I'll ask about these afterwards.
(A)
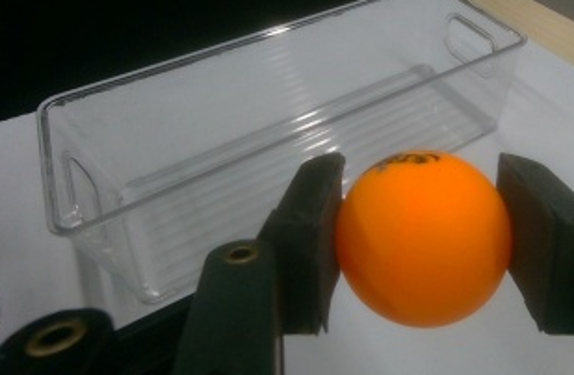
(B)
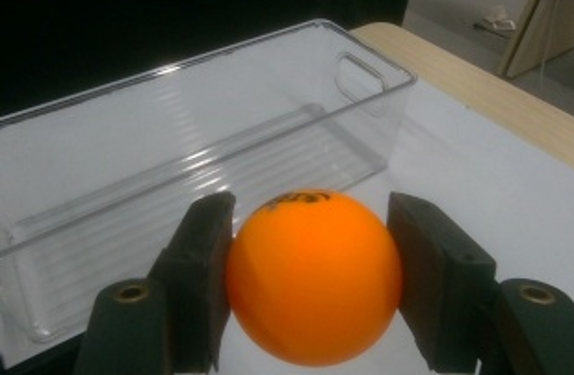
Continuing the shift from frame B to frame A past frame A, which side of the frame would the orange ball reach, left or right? right
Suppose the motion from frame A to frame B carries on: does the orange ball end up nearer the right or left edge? left
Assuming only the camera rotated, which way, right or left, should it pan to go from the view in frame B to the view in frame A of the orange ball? left
